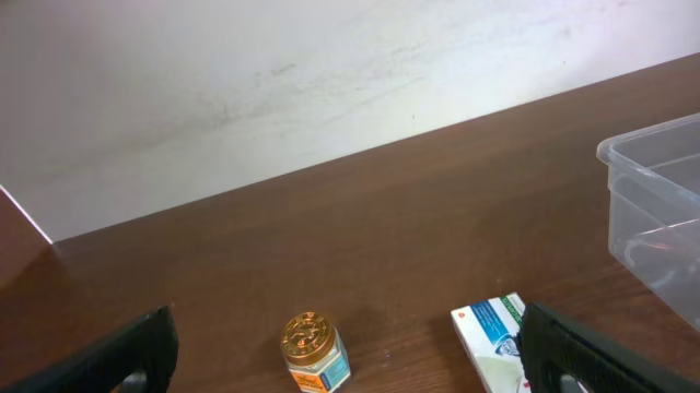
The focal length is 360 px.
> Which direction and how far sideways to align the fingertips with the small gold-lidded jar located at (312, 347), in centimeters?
2.5 left
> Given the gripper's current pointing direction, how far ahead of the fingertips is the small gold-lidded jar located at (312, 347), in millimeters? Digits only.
97
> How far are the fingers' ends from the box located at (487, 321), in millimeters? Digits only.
186
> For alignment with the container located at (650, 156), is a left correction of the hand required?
No.
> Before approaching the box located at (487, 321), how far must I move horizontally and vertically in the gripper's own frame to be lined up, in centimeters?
9.5 right, 11.3 down
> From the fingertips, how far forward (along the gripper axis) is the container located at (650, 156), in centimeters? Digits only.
18.4
